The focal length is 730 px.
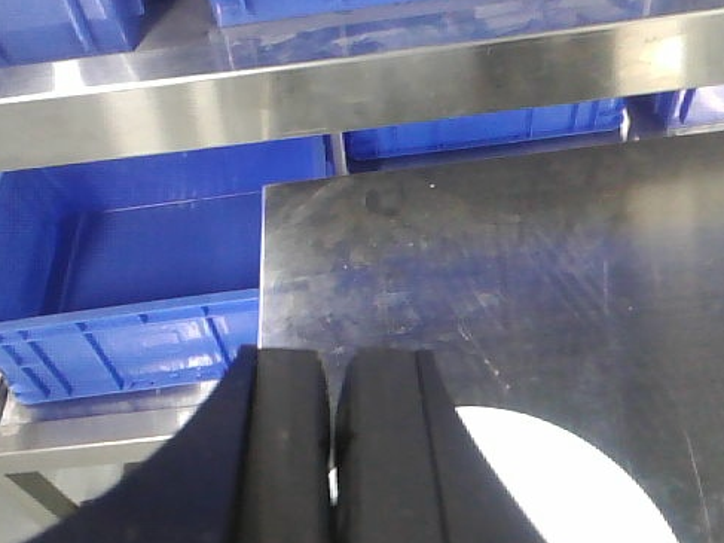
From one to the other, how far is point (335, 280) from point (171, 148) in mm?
146

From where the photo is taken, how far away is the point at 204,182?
109.0 centimetres

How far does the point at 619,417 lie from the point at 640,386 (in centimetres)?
2.4

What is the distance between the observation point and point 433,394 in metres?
0.105

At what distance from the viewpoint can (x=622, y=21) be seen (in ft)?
1.491

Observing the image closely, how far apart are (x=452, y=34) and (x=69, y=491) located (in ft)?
3.718

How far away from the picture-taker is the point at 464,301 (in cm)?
46.3

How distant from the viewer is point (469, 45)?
0.455 m

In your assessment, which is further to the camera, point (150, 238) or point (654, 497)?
point (150, 238)

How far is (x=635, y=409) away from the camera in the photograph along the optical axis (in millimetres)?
410

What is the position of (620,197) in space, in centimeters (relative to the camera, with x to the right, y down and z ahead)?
(17.2, -5.0, 50.3)

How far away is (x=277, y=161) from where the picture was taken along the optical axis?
107.2 cm

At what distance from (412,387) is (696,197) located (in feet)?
1.475

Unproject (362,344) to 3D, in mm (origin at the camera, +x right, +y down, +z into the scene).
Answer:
(0, 44, 449)

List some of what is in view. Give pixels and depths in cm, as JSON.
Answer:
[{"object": "blue crate", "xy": [106, 278], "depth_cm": 103.5}]

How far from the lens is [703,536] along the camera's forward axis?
0.370 meters

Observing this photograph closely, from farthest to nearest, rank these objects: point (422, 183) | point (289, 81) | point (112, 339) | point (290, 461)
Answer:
1. point (112, 339)
2. point (422, 183)
3. point (289, 81)
4. point (290, 461)

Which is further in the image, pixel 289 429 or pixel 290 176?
pixel 290 176
